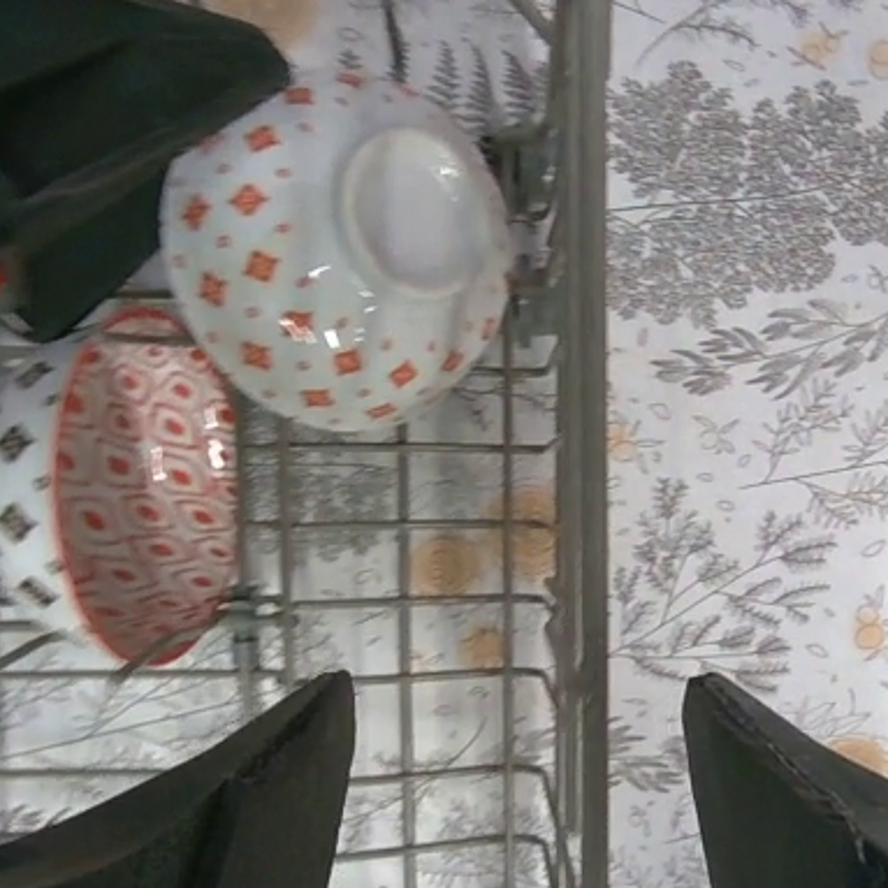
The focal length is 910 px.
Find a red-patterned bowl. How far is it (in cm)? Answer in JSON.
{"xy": [107, 508], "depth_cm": 28.4}
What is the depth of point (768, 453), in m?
0.39
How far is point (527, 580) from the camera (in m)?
0.39
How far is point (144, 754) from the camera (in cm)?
38.9
